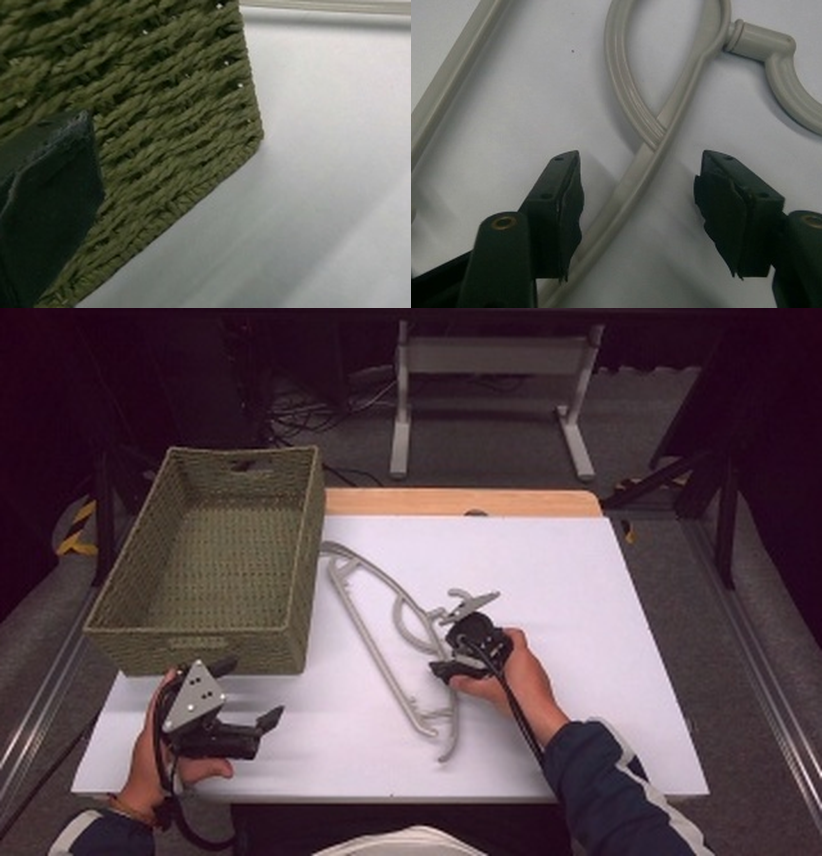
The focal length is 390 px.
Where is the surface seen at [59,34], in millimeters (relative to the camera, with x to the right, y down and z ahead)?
(-37, -30, 101)

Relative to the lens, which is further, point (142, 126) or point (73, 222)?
point (142, 126)

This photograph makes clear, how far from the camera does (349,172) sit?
16.5cm

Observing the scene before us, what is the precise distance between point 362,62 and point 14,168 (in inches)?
7.66

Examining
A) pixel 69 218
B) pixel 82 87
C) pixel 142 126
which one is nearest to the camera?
pixel 69 218

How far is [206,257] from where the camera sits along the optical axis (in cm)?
15.6

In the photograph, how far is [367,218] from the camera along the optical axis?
0.149m

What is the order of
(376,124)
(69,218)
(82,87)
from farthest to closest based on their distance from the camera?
1. (376,124)
2. (82,87)
3. (69,218)

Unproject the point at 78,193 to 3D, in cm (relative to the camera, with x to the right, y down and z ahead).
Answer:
(-2.6, 0.8, 8.3)

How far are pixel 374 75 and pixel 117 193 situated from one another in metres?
0.149

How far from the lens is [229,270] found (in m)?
0.150

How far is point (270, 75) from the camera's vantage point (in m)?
0.221

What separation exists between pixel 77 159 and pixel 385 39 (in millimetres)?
204

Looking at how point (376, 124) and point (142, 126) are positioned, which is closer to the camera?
point (142, 126)

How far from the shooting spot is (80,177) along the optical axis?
8.3 cm

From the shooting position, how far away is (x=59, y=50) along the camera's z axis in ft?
0.344

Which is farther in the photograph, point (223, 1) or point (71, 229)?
point (223, 1)

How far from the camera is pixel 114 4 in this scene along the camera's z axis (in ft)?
0.349

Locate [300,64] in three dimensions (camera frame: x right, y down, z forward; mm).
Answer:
(56, -53, 222)

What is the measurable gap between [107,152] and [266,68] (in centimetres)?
12.7

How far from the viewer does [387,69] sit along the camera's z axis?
0.663 ft

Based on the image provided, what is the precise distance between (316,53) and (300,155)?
0.080 m

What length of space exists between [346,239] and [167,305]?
7.2cm
